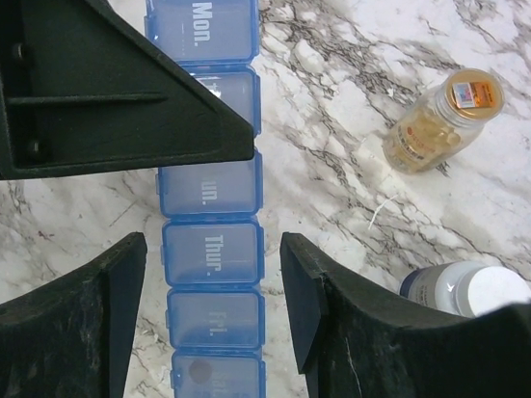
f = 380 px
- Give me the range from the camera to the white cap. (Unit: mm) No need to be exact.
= 219
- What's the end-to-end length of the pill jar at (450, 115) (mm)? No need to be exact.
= 101
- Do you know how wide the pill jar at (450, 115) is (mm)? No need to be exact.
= 48
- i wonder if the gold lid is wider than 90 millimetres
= no
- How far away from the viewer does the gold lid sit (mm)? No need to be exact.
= 244
